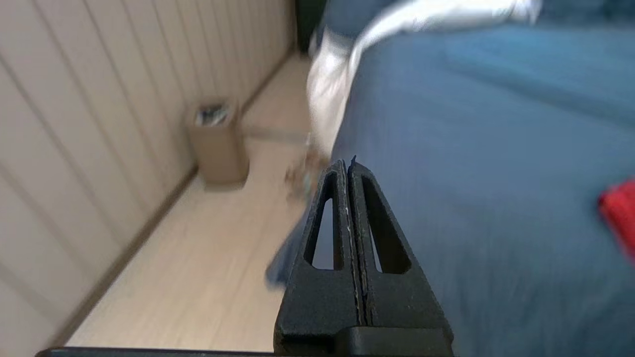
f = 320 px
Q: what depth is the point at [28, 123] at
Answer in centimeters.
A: 61.2
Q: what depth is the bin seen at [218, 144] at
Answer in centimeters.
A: 98.1
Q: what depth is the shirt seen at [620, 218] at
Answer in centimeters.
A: 31.7
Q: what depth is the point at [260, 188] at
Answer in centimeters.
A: 105.7
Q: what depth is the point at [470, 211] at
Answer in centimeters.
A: 34.7
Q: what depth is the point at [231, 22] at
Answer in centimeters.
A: 125.1
